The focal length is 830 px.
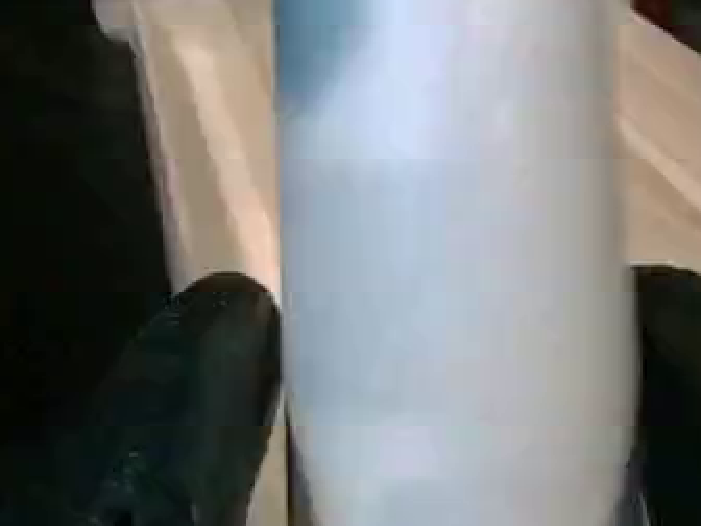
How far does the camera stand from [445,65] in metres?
0.080

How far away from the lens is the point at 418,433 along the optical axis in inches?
3.02

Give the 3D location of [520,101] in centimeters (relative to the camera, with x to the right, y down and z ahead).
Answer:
(1.7, -1.6, 8.0)

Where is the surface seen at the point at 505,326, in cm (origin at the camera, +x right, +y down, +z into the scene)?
(1.5, 0.6, 7.7)

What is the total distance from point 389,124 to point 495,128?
10 mm

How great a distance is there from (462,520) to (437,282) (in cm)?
2.2

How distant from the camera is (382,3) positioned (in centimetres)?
8.2

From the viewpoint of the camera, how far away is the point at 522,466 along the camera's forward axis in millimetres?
76

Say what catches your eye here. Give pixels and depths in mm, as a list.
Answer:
- leg [443, 249]: 78 mm

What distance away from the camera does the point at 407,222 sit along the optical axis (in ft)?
0.260

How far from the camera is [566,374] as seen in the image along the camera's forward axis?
79 mm

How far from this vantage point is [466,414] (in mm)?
76

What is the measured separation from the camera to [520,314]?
7.8cm
